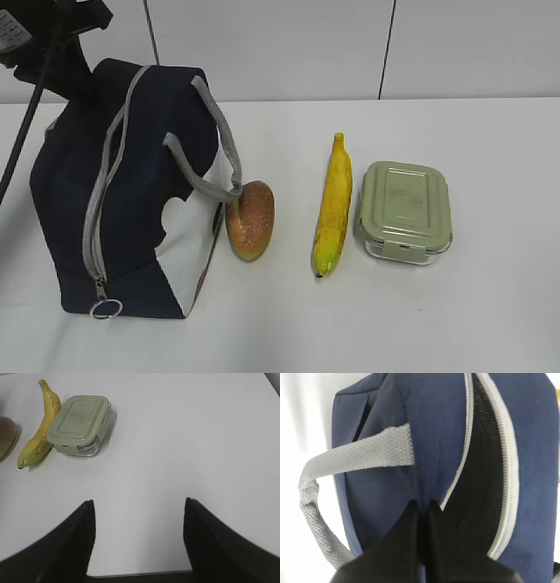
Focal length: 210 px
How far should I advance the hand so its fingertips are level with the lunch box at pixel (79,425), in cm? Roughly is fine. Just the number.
32

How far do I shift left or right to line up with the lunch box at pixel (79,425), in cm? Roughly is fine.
left by 11

